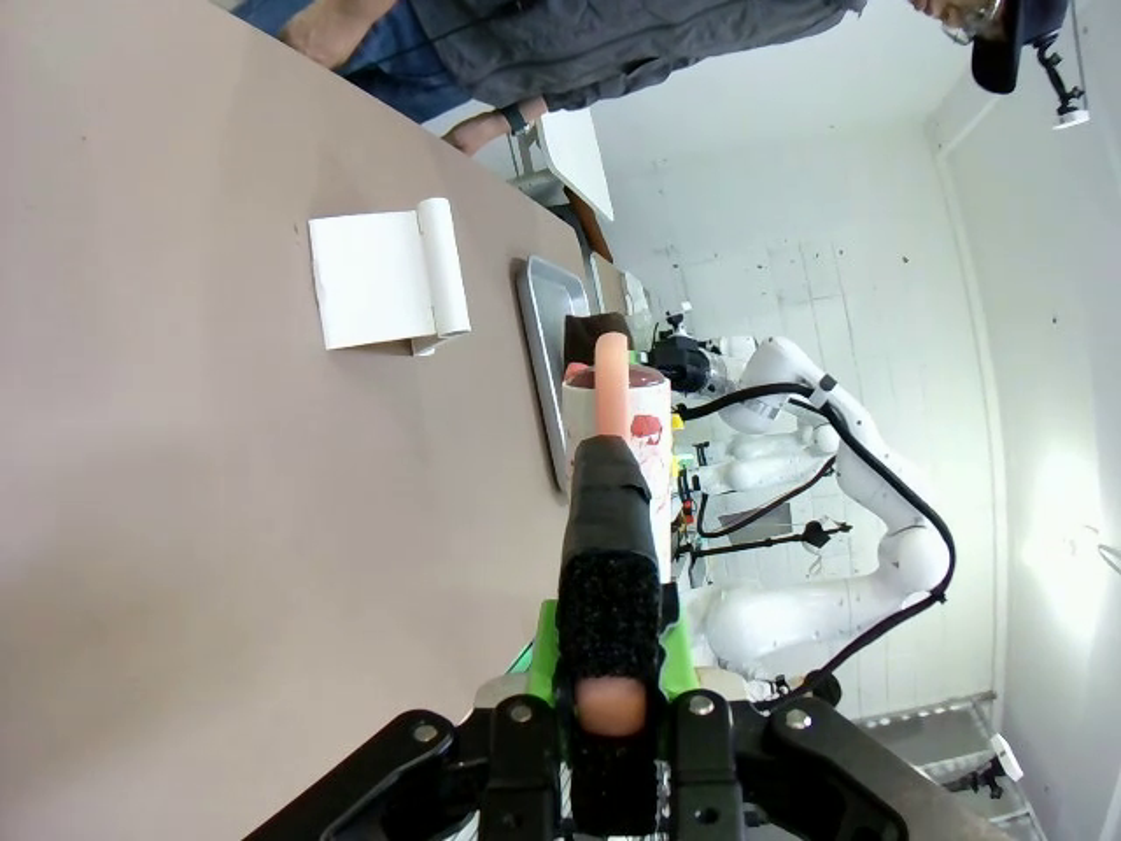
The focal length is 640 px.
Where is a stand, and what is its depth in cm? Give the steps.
Position in the image: (377, 279)
Opposite edges: (316, 288), (460, 264)
Size in the image = √((460 − 316)² + (288 − 264)²) = 146 px
Actual size ≈ 11.1 cm
Depth = focal length × actual size ÷ size in the image = 640 × 11.1 ÷ 146 = 48.7 cm
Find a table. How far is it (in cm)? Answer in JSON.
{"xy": [177, 440], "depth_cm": 30.4}
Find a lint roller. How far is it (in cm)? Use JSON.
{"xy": [445, 268], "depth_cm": 46.9}
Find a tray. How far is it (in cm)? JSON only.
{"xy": [540, 351], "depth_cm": 84.6}
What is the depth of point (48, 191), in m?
0.23
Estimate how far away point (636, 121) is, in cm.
326.6
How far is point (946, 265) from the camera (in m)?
3.16
